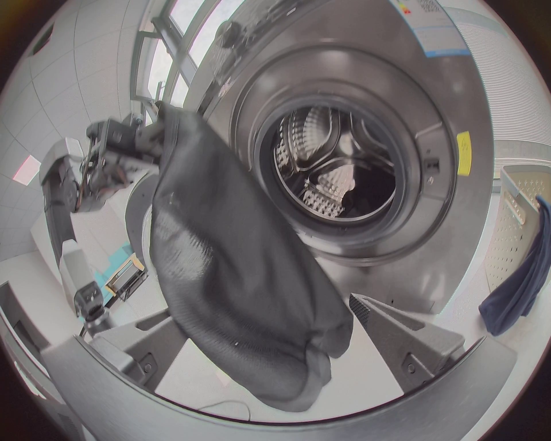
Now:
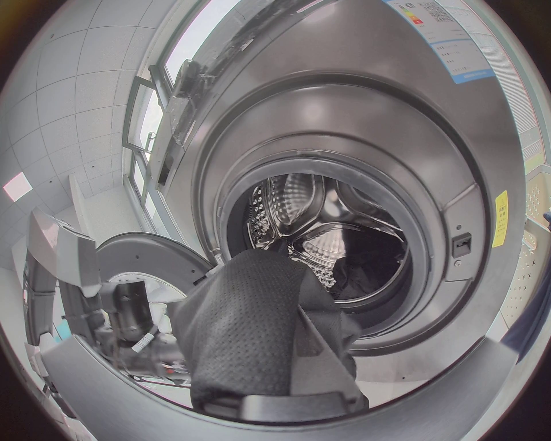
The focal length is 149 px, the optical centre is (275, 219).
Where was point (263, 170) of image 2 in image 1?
[295, 103]
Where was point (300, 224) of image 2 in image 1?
[316, 159]
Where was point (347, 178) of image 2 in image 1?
[351, 110]
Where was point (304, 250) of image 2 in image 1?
[318, 183]
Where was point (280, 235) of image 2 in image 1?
[297, 169]
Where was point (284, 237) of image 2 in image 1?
[301, 171]
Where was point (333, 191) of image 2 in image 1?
[349, 132]
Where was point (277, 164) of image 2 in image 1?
[305, 99]
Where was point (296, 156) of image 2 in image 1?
[319, 95]
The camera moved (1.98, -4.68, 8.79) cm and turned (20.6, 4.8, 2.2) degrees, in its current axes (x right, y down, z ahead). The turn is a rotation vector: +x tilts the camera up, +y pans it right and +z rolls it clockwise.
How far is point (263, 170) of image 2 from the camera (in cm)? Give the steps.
In image 1: (295, 103)
Lens distortion: too large to triangulate
Estimated depth ≈ 15.8 cm
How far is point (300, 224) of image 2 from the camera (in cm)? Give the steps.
In image 1: (316, 159)
Lens distortion: small
With the camera's turn undone = (316, 159) rotated by (-20.6, -4.8, -2.2) degrees = (299, 215)
Disparity in y = 215 - 224 = -9 px, too small to triangulate
Estimated depth ≈ 51.3 cm
